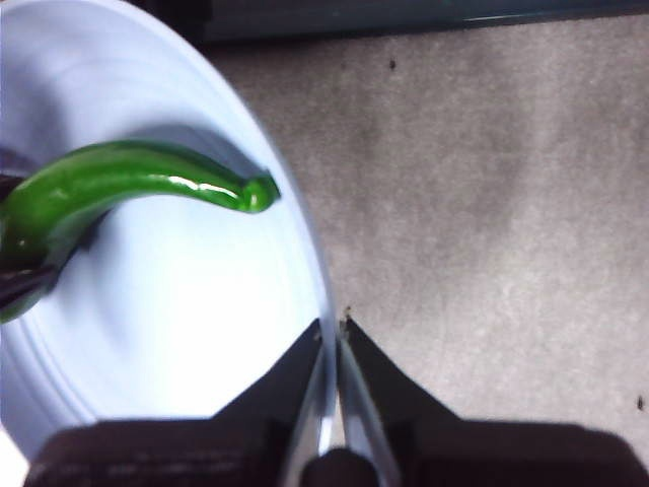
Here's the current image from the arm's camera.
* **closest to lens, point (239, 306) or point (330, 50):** point (239, 306)
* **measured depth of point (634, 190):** 0.165 m
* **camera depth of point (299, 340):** 0.113 m
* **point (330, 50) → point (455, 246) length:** 0.106 m
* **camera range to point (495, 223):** 0.188 m
